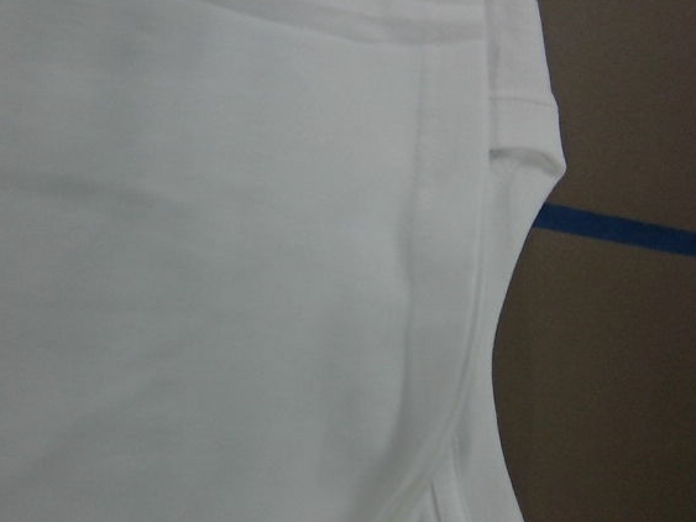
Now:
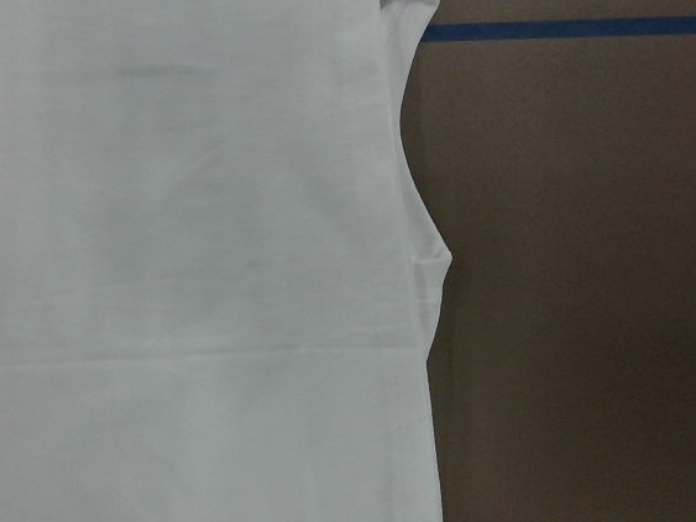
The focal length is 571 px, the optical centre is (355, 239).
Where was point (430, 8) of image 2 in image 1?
[550, 178]
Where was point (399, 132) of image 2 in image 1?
[494, 369]
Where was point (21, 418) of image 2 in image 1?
out of view
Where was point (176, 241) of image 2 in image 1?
out of view
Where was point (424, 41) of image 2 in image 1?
[537, 227]
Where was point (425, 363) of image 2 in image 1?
out of view
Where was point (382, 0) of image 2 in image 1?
[488, 152]
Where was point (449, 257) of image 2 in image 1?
out of view
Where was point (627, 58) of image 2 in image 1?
out of view
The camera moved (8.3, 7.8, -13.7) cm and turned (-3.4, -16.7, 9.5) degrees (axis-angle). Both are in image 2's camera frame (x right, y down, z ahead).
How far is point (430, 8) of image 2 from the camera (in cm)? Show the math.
In image 1: (550, 178)
Lens distortion: small
With the camera's turn undone = (550, 178) rotated by (3.4, 16.7, -9.5) degrees = (747, 78)
Parallax in x = 747 - 430 = 317 px
Pixels from centre = 747 - 355 = 392 px
Depth = (focal length * move right - pixels from centre * move ahead) / parallax = (571 * 8.3 - 392 * (-13.7)) / 317 = (4739.3 - (-5370.4)) / 317 = 10109.7 / 317 = 31.9 cm
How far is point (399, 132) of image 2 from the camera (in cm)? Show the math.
In image 1: (494, 369)
Lens distortion: small
With the camera's turn undone = (494, 369) rotated by (3.4, 16.7, -9.5) degrees = (706, 306)
Parallax in x = 706 - 399 = 307 px
Pixels from centre = 706 - 355 = 351 px
Depth = (focal length * move right - pixels from centre * move ahead) / parallax = (571 * 8.3 - 351 * (-13.7)) / 307 = (4739.3 - (-4808.7)) / 307 = 9548 / 307 = 31.1 cm
